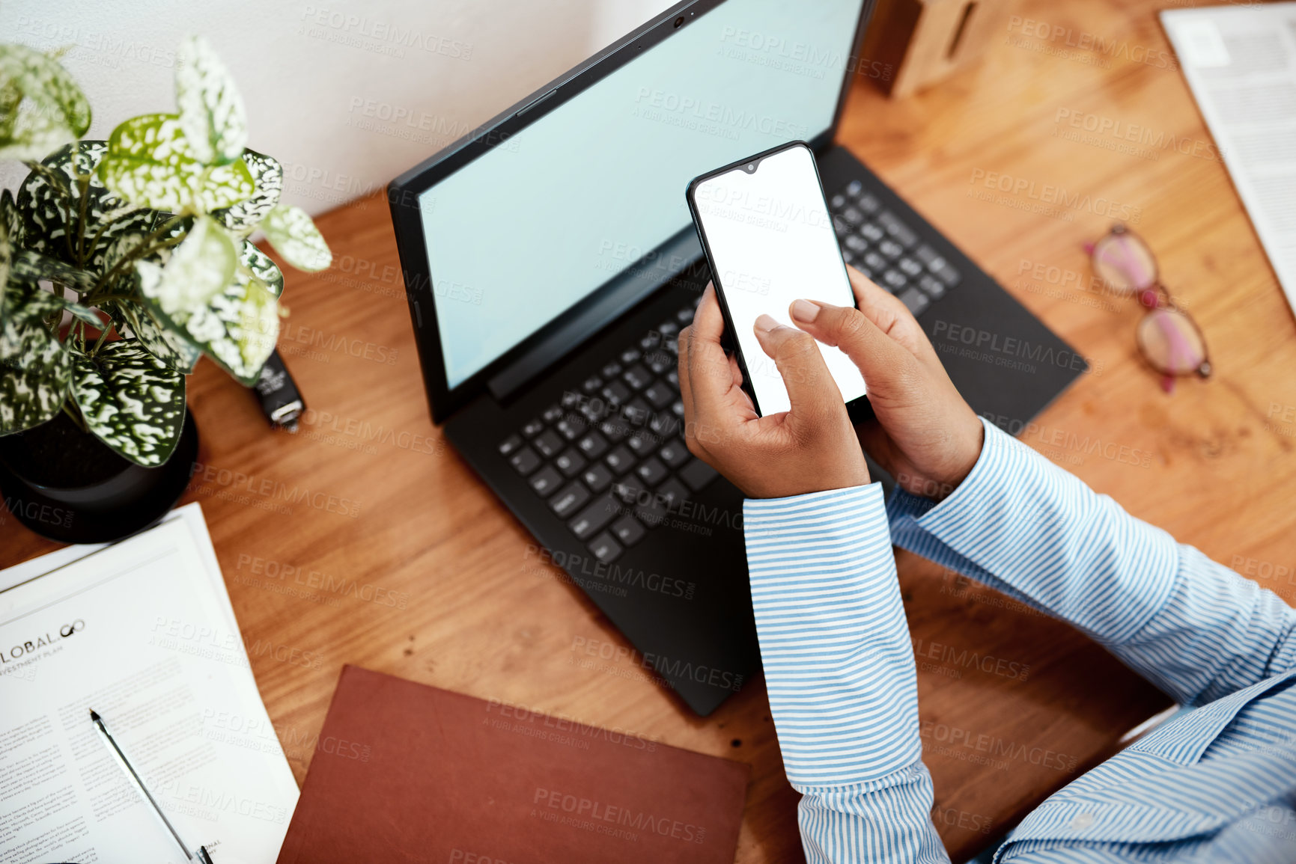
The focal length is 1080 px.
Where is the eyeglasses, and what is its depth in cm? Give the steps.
Pixel: (1163, 313)
Endpoints: (1107, 232), (1203, 377)
Size in the image = sqrt((1203 - 1107)^2 + (377 - 232)^2) = 174 px
Real size ≈ 12.8 cm
Depth = focal length * real size / size in the image = 1080 * 12.8 / 174 = 79.4 cm
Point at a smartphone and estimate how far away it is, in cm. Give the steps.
Pixel: (771, 258)
Endpoints: (756, 154), (790, 405)
Size in the image = sqrt((790 - 756)^2 + (405 - 154)^2) = 253 px
Real size ≈ 15.1 cm
Depth = focal length * real size / size in the image = 1080 * 15.1 / 253 = 64.5 cm
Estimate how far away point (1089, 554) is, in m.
0.650
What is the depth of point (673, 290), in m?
0.749
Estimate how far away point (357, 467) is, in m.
0.709
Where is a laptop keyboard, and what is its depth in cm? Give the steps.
Pixel: (642, 405)
Endpoints: (544, 499), (914, 231)
Size in the image = sqrt((914 - 544)^2 + (499 - 231)^2) = 457 px
Real size ≈ 29.3 cm
Depth = focal length * real size / size in the image = 1080 * 29.3 / 457 = 69.2 cm
